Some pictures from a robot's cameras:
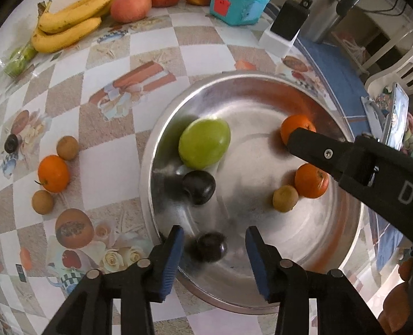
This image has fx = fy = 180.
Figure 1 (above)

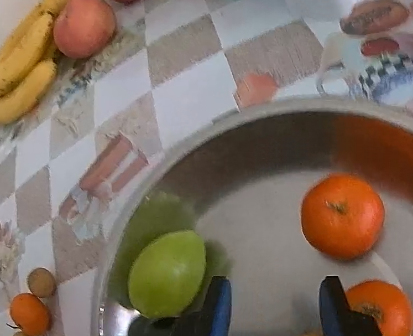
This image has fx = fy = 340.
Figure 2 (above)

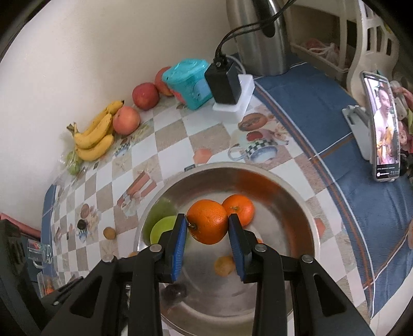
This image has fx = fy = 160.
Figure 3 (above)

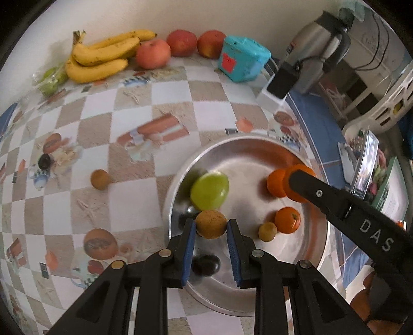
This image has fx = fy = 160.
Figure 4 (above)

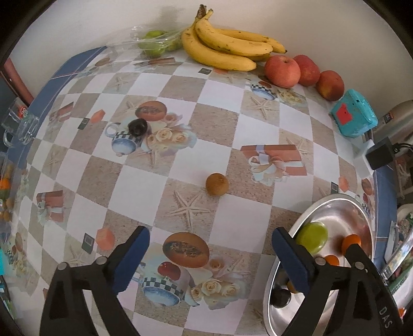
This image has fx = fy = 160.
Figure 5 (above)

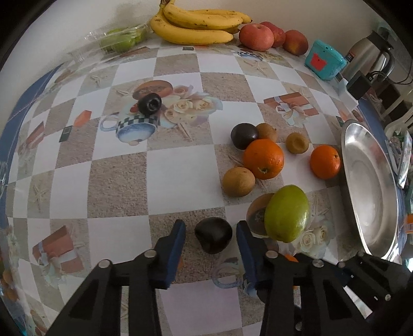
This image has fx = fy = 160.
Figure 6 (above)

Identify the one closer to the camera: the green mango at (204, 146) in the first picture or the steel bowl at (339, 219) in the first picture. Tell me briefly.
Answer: The green mango is nearer.
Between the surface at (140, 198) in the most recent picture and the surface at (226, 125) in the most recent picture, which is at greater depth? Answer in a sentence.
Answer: The surface at (226, 125) in the most recent picture lies farther out.
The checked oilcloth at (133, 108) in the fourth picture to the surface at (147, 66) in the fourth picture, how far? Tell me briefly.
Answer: About 112 millimeters, straight-line.
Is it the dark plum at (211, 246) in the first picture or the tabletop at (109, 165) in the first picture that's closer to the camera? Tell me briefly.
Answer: The dark plum, it seems.
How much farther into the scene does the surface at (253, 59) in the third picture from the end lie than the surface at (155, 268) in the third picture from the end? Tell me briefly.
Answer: My estimate is 160 millimeters.
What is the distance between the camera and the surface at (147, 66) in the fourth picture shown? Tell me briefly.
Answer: Depth: 236 millimeters.
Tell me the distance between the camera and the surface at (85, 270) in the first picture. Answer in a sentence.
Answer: The surface at (85, 270) in the first picture sits about 121 millimeters away.
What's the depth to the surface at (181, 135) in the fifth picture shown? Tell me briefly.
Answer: It's about 207 millimeters away.
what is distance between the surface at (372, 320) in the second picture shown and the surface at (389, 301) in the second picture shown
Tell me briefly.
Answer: Straight line: 47 millimeters.
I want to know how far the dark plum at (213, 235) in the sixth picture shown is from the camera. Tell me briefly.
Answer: Close to 110 millimeters.
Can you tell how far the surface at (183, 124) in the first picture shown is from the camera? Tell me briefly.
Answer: It's about 149 millimeters away.
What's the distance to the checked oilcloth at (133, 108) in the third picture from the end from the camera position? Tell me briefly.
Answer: Somewhere near 215 millimeters.
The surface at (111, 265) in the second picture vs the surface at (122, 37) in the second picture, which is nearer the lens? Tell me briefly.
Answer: Should be the surface at (111, 265) in the second picture.
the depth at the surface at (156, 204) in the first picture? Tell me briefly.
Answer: I'd say 122 millimeters.
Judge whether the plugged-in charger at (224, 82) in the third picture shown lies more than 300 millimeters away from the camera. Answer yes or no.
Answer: no
